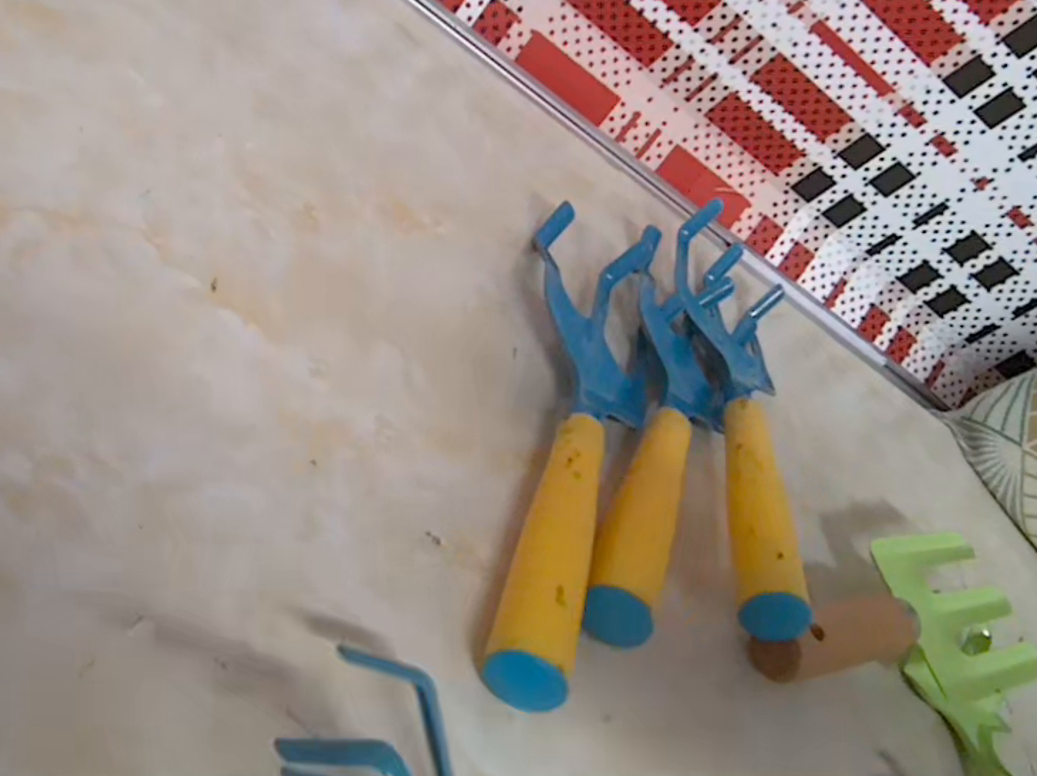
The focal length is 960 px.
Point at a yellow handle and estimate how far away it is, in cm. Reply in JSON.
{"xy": [541, 599], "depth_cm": 28.1}
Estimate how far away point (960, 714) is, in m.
0.424
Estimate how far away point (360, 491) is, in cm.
28.9
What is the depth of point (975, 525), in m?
0.566
